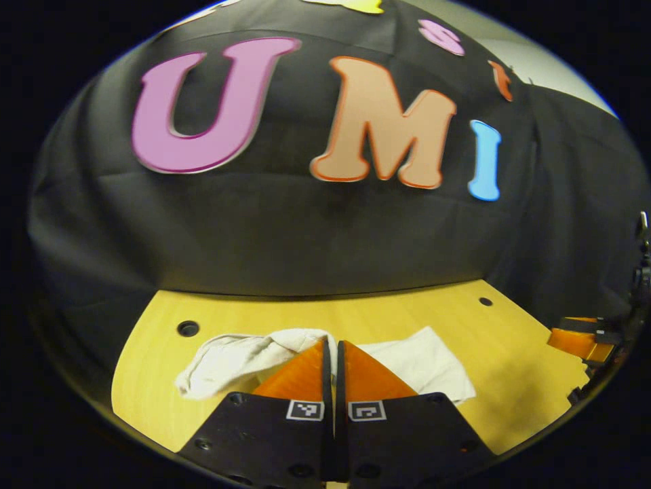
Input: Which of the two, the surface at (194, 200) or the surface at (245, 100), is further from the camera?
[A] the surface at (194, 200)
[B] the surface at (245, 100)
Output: A
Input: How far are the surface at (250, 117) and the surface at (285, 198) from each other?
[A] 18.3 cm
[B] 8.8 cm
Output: A
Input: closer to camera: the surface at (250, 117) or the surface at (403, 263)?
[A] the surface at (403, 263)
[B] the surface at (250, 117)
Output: B
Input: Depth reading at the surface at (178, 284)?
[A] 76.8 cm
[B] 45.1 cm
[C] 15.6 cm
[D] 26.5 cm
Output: B
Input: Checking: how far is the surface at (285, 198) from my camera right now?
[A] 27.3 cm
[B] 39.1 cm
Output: B
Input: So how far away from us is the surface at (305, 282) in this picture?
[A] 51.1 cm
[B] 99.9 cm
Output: A
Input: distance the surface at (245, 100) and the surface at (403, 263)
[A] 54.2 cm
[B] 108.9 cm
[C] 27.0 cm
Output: A
